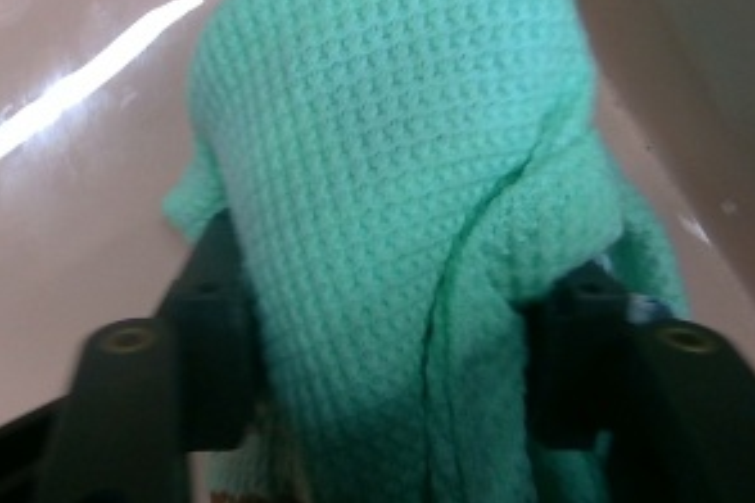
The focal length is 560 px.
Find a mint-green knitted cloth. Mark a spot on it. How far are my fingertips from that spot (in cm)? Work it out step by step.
Where the fingertips would meet: at (386, 266), depth: about 11.2 cm
Mint-green knitted cloth: at (407, 168), depth: about 7.9 cm
Forward = object depth - fingertip depth = 7.9 - 11.2 = -3.3 cm
Right of the fingertips: about 0.0 cm
Down from the fingertips: about -1.5 cm
Straight-line distance = sqrt(forward^2 + right^2 + down^2) = sqrt((-3.3)^2 + 0.0^2 + (-1.5)^2) = 3.6 cm
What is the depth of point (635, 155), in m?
0.119
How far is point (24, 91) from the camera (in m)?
0.108
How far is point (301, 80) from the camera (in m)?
0.081
